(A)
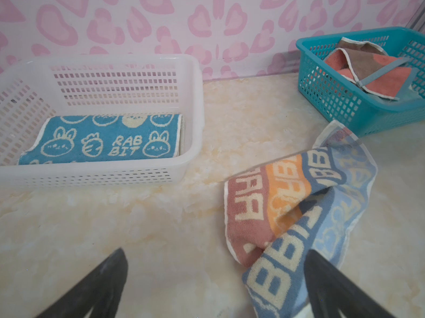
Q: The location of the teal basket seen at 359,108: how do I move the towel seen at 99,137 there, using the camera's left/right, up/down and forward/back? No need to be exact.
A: right: 48 cm / up: 5 cm / back: 2 cm
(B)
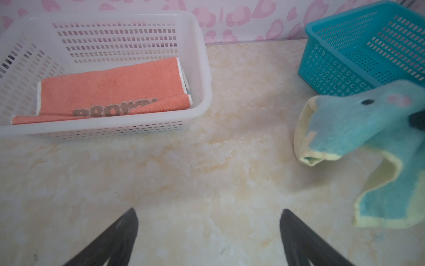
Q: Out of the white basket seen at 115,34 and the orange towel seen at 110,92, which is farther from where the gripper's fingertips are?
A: the white basket
